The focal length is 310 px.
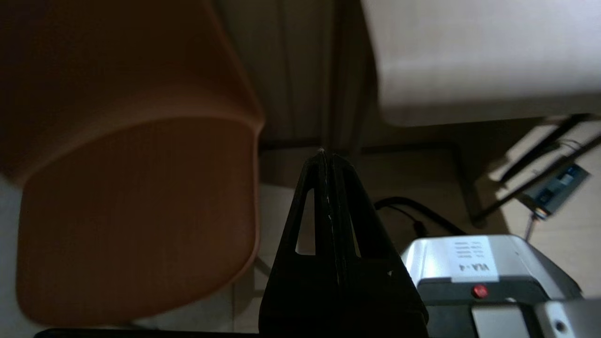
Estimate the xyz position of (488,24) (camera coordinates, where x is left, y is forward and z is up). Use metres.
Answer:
(-0.176, 0.284, 0.142)

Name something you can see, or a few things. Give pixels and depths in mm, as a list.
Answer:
- chair [136, 187]: 568 mm

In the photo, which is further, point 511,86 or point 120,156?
point 120,156

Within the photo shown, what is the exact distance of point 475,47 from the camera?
0.28 meters

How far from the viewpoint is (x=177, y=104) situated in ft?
2.07

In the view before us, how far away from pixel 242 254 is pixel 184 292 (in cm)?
10.9

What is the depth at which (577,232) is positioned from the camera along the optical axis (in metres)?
0.96

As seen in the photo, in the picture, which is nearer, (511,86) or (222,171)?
(511,86)

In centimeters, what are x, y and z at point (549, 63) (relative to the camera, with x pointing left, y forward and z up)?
(-22.6, 27.5, 10.2)

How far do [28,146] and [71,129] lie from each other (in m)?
0.07

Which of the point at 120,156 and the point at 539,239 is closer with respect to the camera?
the point at 120,156

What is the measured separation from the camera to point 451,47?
0.28m

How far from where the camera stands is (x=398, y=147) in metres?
1.18

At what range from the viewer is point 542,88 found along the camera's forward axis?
0.959ft

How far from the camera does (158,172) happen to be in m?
0.58

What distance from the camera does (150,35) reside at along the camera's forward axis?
1.666 ft

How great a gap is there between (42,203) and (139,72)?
301 millimetres

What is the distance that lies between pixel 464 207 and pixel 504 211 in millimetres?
128
